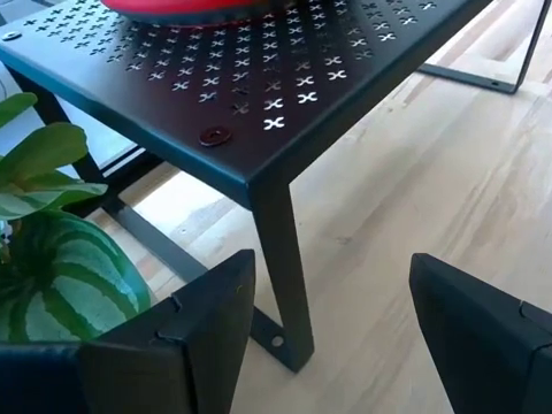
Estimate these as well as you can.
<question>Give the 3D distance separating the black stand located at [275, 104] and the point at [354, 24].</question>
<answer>6 centimetres</answer>
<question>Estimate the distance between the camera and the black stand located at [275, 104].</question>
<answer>13 centimetres</answer>
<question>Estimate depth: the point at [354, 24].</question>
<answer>16 centimetres</answer>
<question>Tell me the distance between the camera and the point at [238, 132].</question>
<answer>12 centimetres</answer>
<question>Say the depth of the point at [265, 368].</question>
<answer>20 centimetres</answer>
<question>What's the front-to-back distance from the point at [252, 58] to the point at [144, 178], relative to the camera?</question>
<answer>19 centimetres</answer>
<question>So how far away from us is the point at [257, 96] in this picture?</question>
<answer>13 centimetres</answer>
